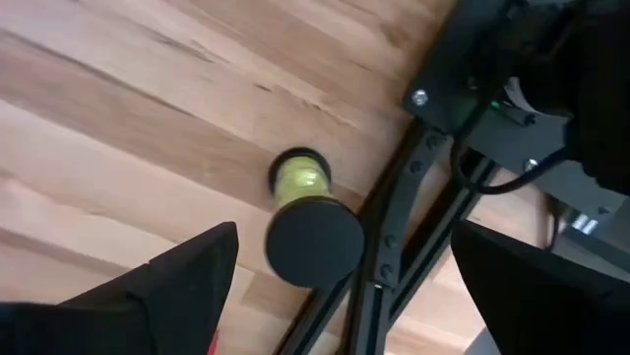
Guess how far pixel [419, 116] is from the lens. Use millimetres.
Roughly 217mm from the viewpoint.
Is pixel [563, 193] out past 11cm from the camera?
Yes.
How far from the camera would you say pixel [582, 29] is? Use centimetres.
I'd estimate 11.1cm.
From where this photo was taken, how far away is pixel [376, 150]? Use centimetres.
I'd estimate 24.9cm.
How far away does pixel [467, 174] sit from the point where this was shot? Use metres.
I'd estimate 0.250m.
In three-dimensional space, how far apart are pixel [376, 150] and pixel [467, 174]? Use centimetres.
Looks like 7.4cm.
